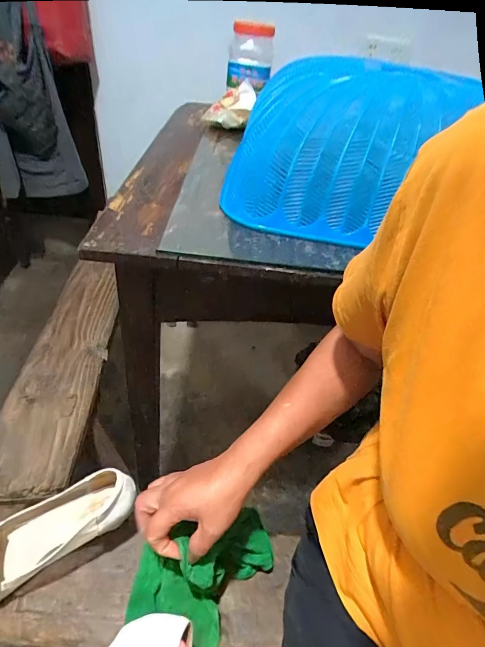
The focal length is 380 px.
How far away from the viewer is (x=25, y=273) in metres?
1.66

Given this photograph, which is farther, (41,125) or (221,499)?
(41,125)

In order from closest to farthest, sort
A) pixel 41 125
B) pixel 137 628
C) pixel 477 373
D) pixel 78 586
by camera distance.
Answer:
pixel 477 373
pixel 137 628
pixel 78 586
pixel 41 125

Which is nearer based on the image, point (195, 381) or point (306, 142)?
point (306, 142)

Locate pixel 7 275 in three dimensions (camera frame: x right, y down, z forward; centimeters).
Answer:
(-100.2, -20.6, 161.9)

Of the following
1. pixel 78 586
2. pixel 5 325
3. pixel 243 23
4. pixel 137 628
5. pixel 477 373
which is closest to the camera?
pixel 477 373

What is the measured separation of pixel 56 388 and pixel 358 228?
1.808 ft

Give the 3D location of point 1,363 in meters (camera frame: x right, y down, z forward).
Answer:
(-0.861, 0.144, 1.358)

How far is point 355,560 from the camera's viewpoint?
0.34 metres

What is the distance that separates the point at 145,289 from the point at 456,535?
0.44 meters

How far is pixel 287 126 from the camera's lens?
473 mm

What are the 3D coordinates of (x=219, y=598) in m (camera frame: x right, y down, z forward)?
(-0.029, 0.340, 0.470)

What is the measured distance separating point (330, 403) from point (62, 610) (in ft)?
1.31

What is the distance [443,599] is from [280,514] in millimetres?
824

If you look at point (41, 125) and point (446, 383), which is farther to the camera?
point (41, 125)

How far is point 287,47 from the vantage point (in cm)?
84.4

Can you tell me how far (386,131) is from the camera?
1.508 ft

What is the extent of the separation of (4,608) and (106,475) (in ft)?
0.58

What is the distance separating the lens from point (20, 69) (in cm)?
117.5

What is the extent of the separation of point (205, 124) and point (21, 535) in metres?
0.79

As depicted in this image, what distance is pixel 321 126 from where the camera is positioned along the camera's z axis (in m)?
0.47

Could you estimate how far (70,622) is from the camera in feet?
1.45

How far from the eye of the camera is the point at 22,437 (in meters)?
0.57
